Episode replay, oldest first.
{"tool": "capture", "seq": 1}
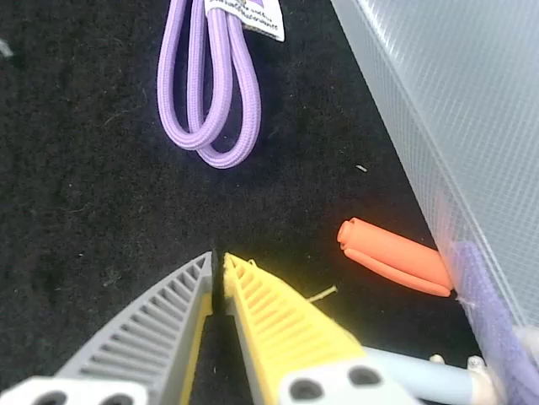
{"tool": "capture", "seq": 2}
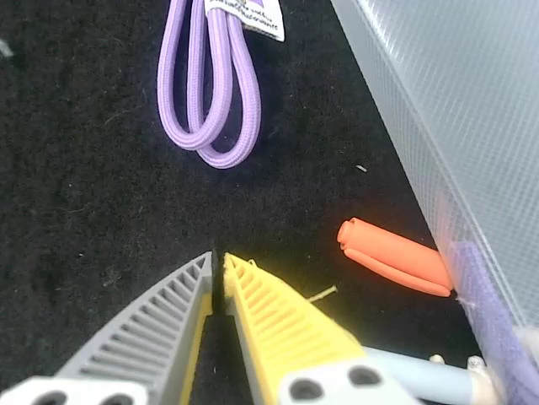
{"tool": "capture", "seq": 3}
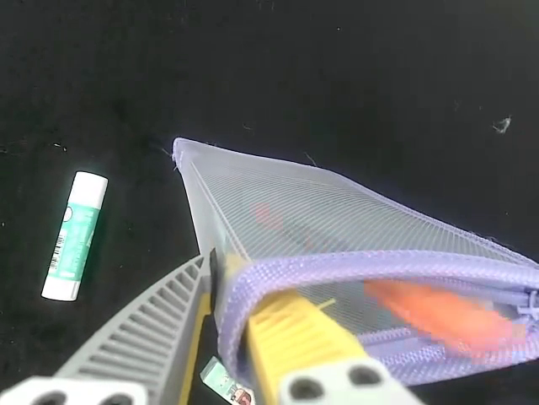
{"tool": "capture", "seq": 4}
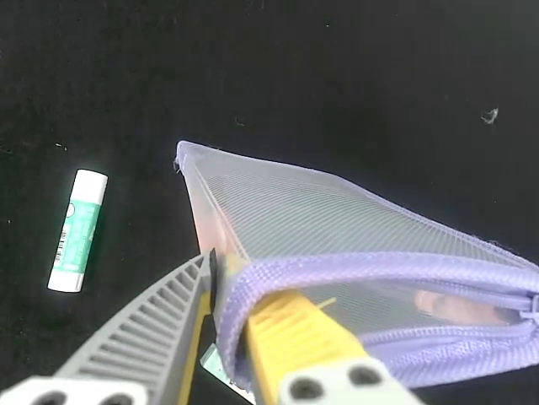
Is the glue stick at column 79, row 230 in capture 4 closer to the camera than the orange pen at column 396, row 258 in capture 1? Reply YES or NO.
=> NO.
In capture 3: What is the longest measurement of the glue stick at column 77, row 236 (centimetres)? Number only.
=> 8.3
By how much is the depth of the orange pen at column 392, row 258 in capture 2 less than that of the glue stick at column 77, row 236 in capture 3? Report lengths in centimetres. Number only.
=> 12.1
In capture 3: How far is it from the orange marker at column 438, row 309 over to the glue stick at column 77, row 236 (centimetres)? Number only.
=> 21.4
